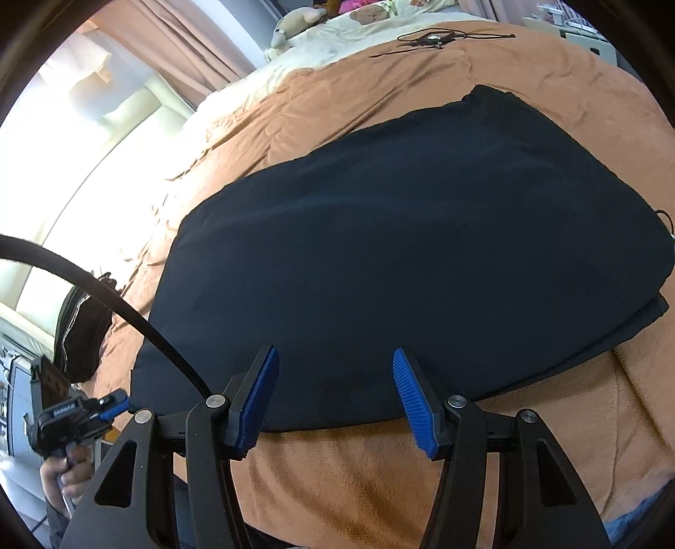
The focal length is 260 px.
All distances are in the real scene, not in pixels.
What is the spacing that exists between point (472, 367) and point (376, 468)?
68 mm

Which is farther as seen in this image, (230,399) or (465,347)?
(465,347)

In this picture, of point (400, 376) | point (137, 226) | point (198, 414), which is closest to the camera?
point (198, 414)

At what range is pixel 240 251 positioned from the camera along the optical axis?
0.220 meters

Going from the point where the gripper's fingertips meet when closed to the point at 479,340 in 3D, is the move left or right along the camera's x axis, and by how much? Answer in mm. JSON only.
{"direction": "right", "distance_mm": 64}

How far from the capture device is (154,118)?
101.5 cm

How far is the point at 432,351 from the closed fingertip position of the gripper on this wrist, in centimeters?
4.7

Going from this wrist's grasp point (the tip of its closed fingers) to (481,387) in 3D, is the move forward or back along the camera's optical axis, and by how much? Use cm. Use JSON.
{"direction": "back", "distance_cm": 3.4}

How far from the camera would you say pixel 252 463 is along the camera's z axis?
132 millimetres

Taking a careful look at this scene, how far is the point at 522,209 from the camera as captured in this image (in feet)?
0.391

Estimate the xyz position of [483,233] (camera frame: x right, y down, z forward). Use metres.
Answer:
(0.080, -0.025, 0.126)

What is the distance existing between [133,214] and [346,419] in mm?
893

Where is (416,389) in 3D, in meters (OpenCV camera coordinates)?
(0.027, 0.036, 0.079)

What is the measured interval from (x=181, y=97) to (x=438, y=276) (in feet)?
5.906

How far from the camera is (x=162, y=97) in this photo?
3.360 ft

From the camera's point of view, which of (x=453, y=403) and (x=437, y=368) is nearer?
(x=453, y=403)

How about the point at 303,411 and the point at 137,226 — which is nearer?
the point at 303,411

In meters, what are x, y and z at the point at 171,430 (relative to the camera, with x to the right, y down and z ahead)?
(-0.047, 0.043, 0.057)

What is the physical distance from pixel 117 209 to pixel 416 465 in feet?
3.329

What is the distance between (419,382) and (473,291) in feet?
0.194

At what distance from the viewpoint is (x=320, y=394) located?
0.130 meters

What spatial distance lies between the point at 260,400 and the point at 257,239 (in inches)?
6.38

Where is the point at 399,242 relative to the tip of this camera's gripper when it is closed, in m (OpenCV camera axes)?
(0.036, -0.059, 0.021)

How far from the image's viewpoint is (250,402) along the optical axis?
0.234 feet

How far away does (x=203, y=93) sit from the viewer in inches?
46.21

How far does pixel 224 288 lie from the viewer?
0.204 meters

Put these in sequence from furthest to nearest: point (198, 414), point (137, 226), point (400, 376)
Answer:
point (137, 226) > point (400, 376) > point (198, 414)
